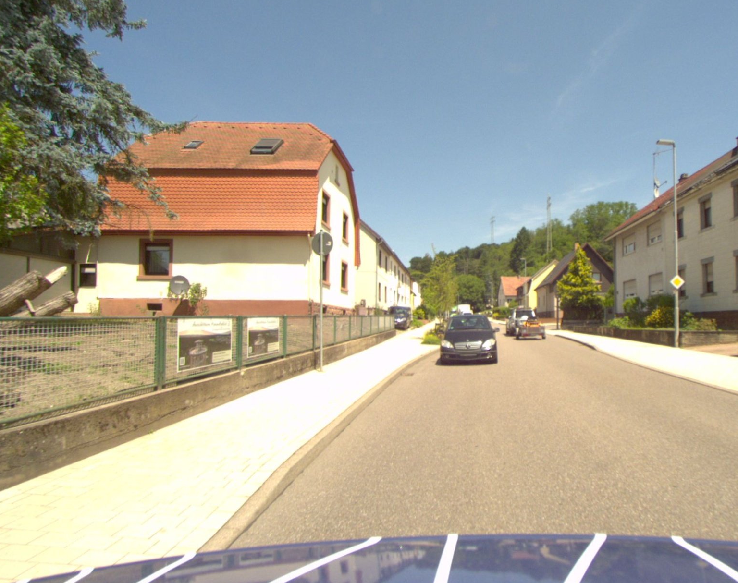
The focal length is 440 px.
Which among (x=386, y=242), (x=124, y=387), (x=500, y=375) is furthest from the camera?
(x=386, y=242)

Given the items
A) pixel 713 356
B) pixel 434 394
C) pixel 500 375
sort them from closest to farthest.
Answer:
pixel 434 394 → pixel 500 375 → pixel 713 356

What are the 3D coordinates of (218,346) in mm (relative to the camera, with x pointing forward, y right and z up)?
(7210, -2194, -868)

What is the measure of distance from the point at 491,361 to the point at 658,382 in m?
5.46

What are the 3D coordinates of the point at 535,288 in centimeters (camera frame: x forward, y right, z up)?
(7071, 2865, 50)

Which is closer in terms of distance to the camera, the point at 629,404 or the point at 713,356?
the point at 629,404

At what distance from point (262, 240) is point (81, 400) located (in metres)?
15.1

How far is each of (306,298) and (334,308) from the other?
3867mm

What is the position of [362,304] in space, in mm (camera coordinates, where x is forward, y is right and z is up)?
(31945, -123, -990)

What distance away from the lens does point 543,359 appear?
1410cm

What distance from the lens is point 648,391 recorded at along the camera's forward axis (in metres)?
7.89

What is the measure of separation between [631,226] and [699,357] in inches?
611

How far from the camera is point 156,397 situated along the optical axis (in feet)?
19.2

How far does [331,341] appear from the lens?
13351 millimetres

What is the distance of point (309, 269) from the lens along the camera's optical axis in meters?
19.6

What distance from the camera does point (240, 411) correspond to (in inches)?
291

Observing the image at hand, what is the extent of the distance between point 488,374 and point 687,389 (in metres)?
4.82

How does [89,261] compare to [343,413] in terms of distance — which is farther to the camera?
[89,261]

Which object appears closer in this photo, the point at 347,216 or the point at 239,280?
the point at 239,280

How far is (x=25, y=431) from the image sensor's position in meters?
4.50

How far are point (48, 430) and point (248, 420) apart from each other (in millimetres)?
2587

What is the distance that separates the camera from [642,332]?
18.2 metres

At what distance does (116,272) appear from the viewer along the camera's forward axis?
21156mm
